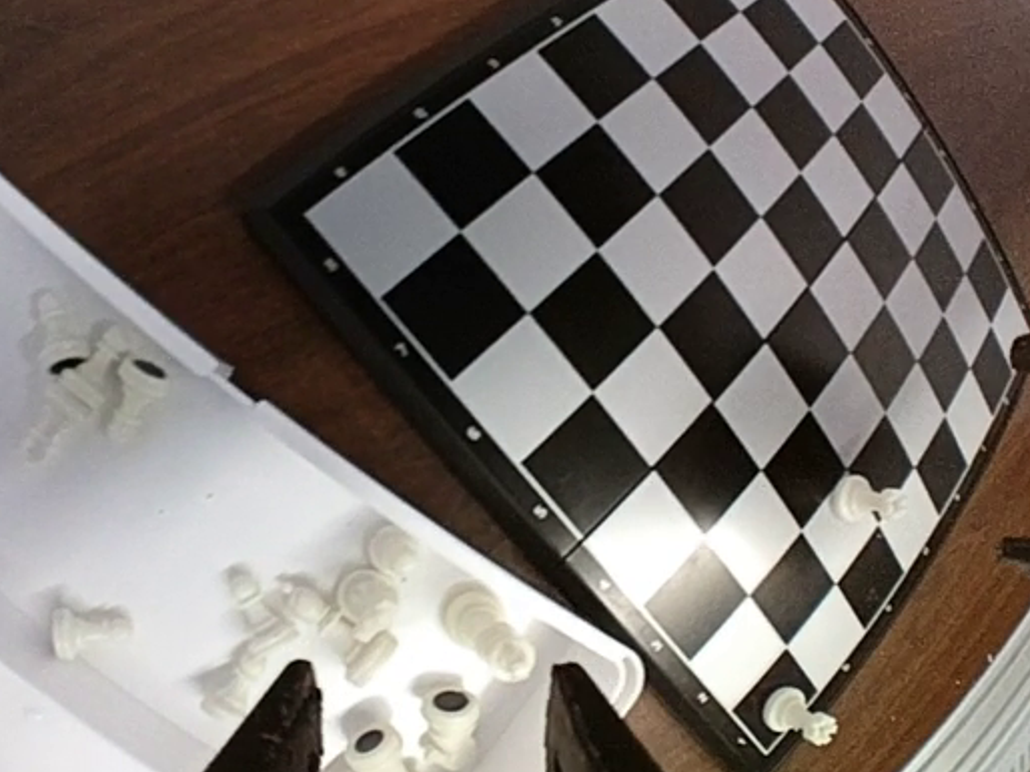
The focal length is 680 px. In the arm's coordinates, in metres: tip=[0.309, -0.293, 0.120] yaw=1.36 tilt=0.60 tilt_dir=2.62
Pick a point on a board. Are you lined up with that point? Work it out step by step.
Board: at (666, 263)
Going straight down, the gripper lands at: (366, 572)
Gap right in the picture ≈ 0.095 m
Gap up in the picture ≈ 0.096 m
Picture right, in the arm's axes = (cos(yaw), sin(yaw)) = (cos(1.36), sin(1.36)) = (0.209, 0.978)
Picture up, in the arm's axes = (-sin(yaw), cos(yaw)) = (-0.978, 0.209)
Move = gap right × picture right + gap up × picture up = 0.095 × (0.209, 0.978) + 0.096 × (-0.978, 0.209) = (-0.074, 0.113) m
Goal = tip + move = (0.309, -0.293) + (-0.074, 0.113) = (0.235, -0.180) m
Distance to move = √((-0.074)² + 0.113²) = 0.135 m
Lined up (within 0.02 m)? 0.135 ≥ 0.02, so no
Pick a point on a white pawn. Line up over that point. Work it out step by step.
White pawn: at (786, 710)
Going straight down, the gripper lands at: (366, 572)
Gap right in the picture ≈ 0.149 m
Gap up in the picture ≈ -0.064 m
Picture right, in the arm's axes = (cos(yaw), sin(yaw)) = (cos(1.36), sin(1.36)) = (0.209, 0.978)
Picture up, in the arm's axes = (-sin(yaw), cos(yaw)) = (-0.978, 0.209)
Move = gap right × picture right + gap up × picture up = 0.149 × (0.209, 0.978) + (-0.064) × (-0.978, 0.209) = (0.094, 0.132) m
Goal = tip + move = (0.309, -0.293) + (0.094, 0.132) = (0.403, -0.161) m
Distance to move = √(0.094² + 0.132²) = 0.162 m
Lined up to begin with (within 0.02 m)? 0.162 ≥ 0.02, so no
